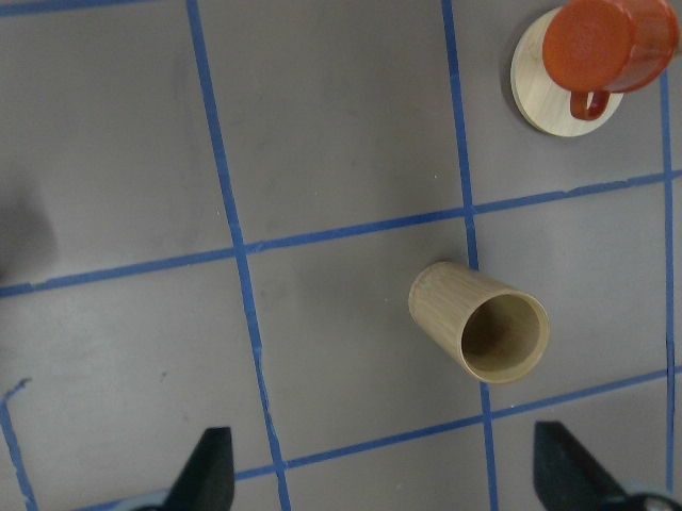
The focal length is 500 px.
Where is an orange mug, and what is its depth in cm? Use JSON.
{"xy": [604, 47], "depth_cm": 34.3}
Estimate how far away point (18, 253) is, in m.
0.45
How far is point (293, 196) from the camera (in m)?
0.48
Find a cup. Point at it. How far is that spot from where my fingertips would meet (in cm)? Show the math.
Where the fingertips would meet: at (379, 433), depth ~ 16.0 cm
Cup: at (488, 324), depth ~ 49.2 cm
Forward = object depth - fingertip depth = 49.2 - 16.0 = 33.2 cm
Right of the fingertips ~ 13.2 cm
Down from the fingertips ~ 1.1 cm
Total distance = sqrt(forward**2 + right**2 + down**2) = sqrt(33.2**2 + 13.2**2 + 1.1**2) = 35.7 cm
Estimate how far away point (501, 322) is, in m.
0.48
